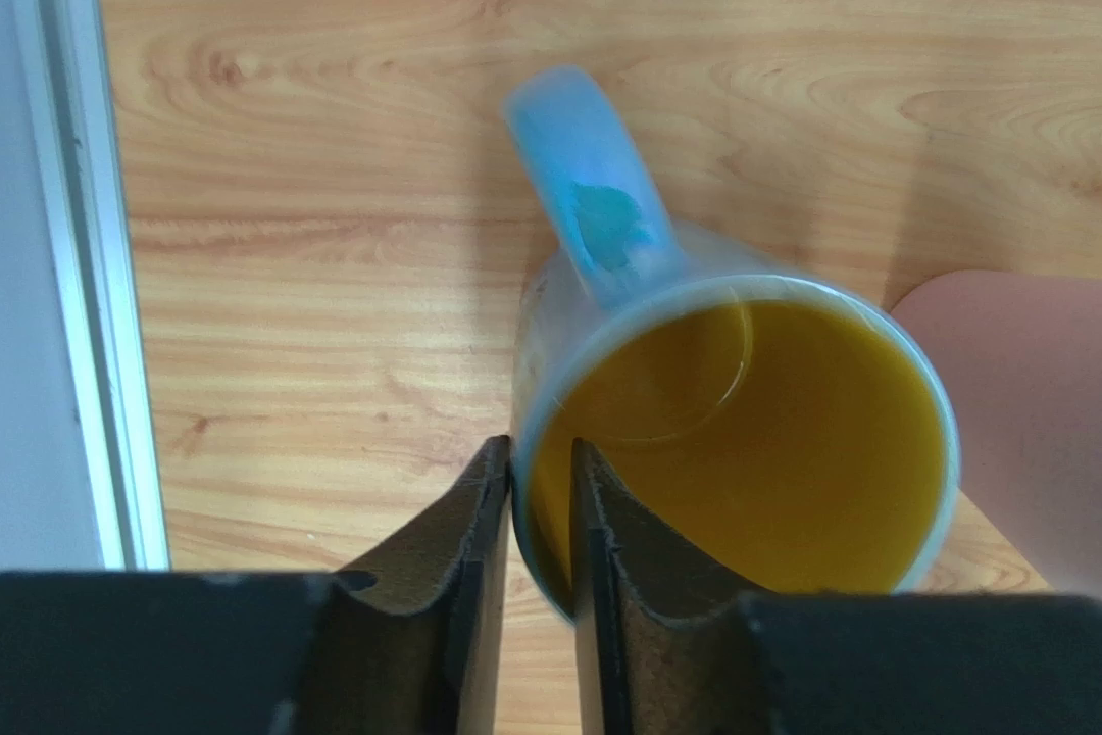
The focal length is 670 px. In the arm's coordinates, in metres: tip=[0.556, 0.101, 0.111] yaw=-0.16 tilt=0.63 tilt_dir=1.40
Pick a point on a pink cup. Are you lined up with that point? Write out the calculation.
Pink cup: pixel (1054, 350)
Where the gripper would land if it went straight down: (541, 458)
Offset right in the image ≈ 0.117 m
Offset up in the image ≈ 0.024 m
Image right, in the arm's axes = (cos(yaw), sin(yaw)) = (cos(-0.16), sin(-0.16)) = (0.987, -0.159)
Image up, in the arm's axes = (-sin(yaw), cos(yaw)) = (0.159, 0.987)
Move = offset right · image right + offset up · image up = 0.117 · (0.987, -0.159) + 0.024 · (0.159, 0.987) = (0.119, 0.005) m
New position = tip + move = (0.556, 0.101) + (0.119, 0.005) = (0.675, 0.106) m
Length of the move = √(0.119² + 0.005²) = 0.119 m
Lined up (within 0.02 m)? 0.119 ≥ 0.02, so no
